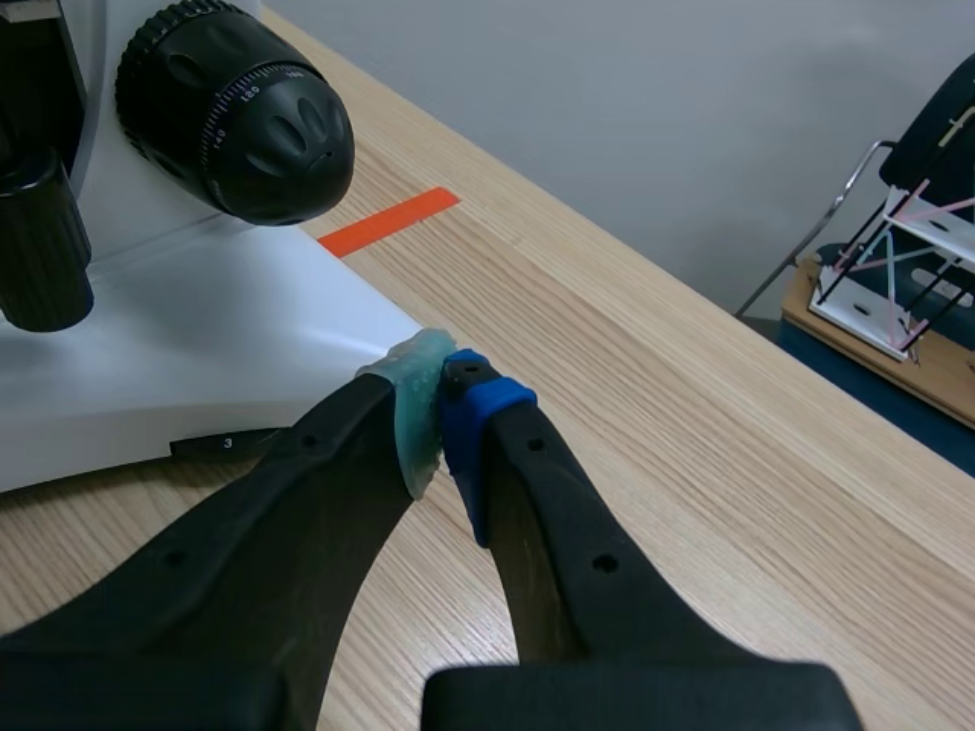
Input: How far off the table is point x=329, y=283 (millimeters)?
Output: 55
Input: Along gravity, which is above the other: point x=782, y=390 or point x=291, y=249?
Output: point x=291, y=249
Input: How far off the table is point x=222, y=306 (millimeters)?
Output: 59
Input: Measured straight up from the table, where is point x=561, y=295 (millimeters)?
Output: 0
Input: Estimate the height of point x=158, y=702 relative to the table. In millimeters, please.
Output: 173
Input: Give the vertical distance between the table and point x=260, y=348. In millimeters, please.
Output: 52
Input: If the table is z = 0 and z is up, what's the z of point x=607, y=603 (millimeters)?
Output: 167
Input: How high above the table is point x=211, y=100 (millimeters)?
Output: 141
